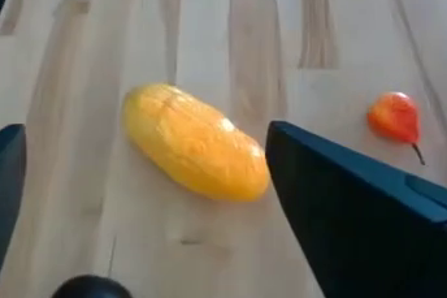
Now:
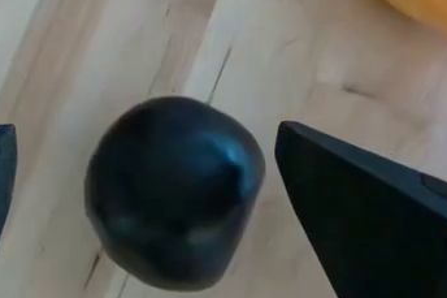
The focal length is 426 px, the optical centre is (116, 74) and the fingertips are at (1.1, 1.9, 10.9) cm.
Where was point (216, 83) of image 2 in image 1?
[111, 258]
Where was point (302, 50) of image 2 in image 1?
[155, 224]
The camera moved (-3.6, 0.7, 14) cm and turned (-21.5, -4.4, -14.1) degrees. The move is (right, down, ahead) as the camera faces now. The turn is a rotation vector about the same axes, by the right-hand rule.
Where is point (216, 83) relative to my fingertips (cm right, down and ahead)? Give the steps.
Same point in image 1: (111, 258)
Lens distortion: small
Without the rotation = (111, 258) rotated by (21.5, 4.4, 14.1) degrees = (121, 87)
Shift in x = 121 - 216 = -95 px
Pixels from centre = 121 - 116 = 5 px
Depth = (focal length × move right - pixels from centre × move ahead) / shift = (426 × (-3.6) - 5 × 14) / (-95) = (-1533.6 - 70) / (-95) = -1603.6 / (-95) = 16.9 cm
Right of the camera = (x - centre x) × depth / focal length = (216 - 116) × 16.9 / 426 = 4.0 cm
Down from the camera = (y - centre y) × depth / focal length = (83 - 74) × 16.9 / 426 = 0.4 cm
From the fingertips = (right, down, depth) - fingertips = (4.0, 0.4, 16.9) - (1.1, 1.9, 10.9) = (2.9, -1.5, 6.0) cm
Between the fingers? no
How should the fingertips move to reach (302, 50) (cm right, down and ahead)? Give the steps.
Same point in image 1: (155, 224)
Lens distortion: small
Without the rotation = (155, 224) rotated by (21.5, 4.4, 14.1) degrees = (168, 69)
Shift in x = 168 - 302 = -134 px
Pixels from centre = 168 - 116 = 52 px
Depth = (focal length × move right - pixels from centre × move ahead) / shift = (426 × (-3.6) - 52 × 14) / (-134) = (-1533.6 - 728) / (-134) = -2261.6 / (-134) = 16.9 cm
Right of the camera = (x - centre x) × depth / focal length = (302 - 116) × 16.9 / 426 = 7.4 cm
Down from the camera = (y - centre y) × depth / focal length = (50 - 74) × 16.9 / 426 = -1.0 cm
From the fingertips = (right, down, depth) - fingertips = (7.4, -1.0, 16.9) - (1.1, 1.9, 10.9) = (6.3, -2.9, 6.0) cm
Between the fingers? no
